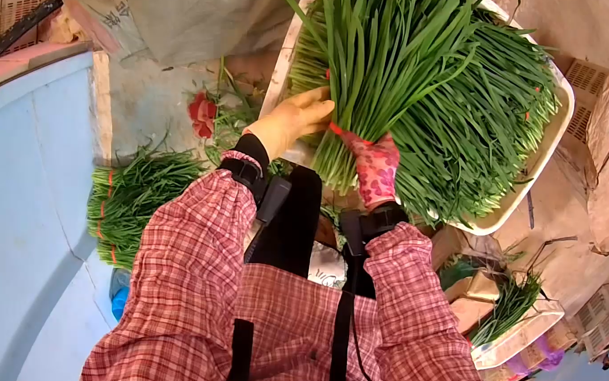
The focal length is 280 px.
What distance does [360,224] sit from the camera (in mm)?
408

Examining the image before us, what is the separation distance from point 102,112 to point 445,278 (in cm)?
142.8

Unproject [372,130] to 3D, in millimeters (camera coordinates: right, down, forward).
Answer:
(109, -95, 424)

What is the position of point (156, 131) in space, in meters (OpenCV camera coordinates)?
(-0.525, -0.212, 0.868)

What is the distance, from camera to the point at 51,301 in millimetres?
689

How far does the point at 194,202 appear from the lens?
0.292 metres

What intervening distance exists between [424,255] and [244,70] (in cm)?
70.8

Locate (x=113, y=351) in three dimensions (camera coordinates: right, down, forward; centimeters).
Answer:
(-15.2, 13.2, 15.6)

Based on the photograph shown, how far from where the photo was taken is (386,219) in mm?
378

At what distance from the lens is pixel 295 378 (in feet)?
1.134

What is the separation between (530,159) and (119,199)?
4.473 feet

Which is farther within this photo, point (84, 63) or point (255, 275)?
point (84, 63)

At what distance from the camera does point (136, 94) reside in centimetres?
79.3

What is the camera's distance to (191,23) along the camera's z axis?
0.610m

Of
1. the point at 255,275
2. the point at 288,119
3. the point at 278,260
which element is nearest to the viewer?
the point at 288,119

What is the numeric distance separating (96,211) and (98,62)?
2.010 ft

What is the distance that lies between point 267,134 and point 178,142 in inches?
25.61

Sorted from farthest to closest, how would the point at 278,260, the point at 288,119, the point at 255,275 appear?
the point at 278,260, the point at 255,275, the point at 288,119

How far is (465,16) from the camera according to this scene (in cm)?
31.2

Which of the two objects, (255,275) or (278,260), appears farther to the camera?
(278,260)

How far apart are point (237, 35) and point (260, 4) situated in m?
0.111

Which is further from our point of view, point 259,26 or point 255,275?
point 259,26

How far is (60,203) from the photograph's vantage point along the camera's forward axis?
733 millimetres
